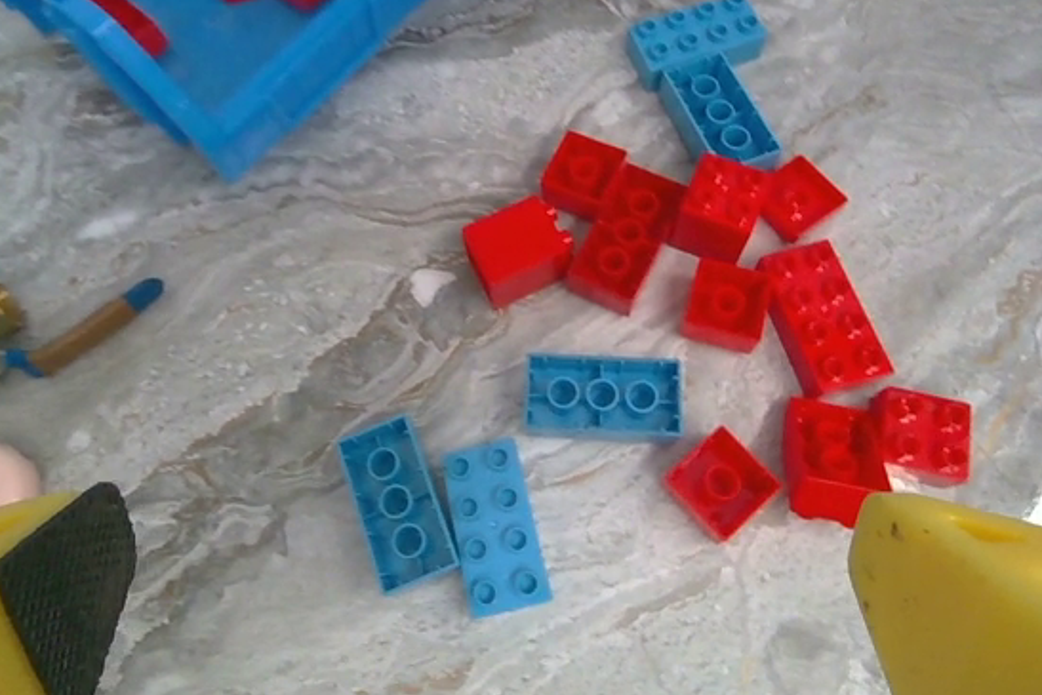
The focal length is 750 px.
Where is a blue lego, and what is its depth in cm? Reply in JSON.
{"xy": [580, 395], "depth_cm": 32.0}
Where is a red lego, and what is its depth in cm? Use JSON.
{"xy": [722, 486], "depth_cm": 29.1}
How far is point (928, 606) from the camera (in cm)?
7.7
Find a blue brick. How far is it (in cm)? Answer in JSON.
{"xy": [400, 515], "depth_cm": 29.8}
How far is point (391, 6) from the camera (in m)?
0.39
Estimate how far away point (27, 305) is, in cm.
38.2
